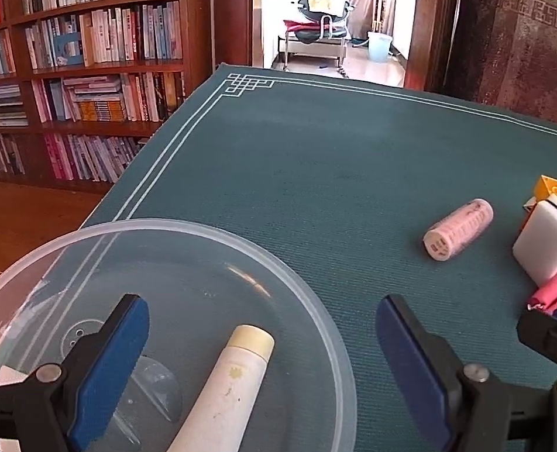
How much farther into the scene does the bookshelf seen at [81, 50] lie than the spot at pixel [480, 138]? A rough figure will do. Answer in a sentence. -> The bookshelf seen at [81, 50] is farther from the camera than the spot at pixel [480, 138] by 68 centimetres.
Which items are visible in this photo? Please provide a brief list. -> Table, clear round container, cylindrical objects, bookshelf, books, blue bucket, gripper fingers
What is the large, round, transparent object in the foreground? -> A clear plastic bowl or lid
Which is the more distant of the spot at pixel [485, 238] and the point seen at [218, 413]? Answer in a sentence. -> Between the spot at pixel [485, 238] and the point seen at [218, 413], the more distant from the lens is the spot at pixel [485, 238].
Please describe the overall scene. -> A gripper is positioned above a dark green table with a light decorative border, on which a clear round container and several small objects are visible. A wooden bookshelf filled with books stands in the background on the left. Beyond the table, an opening leads to a brighter area containing a light blue bucket.
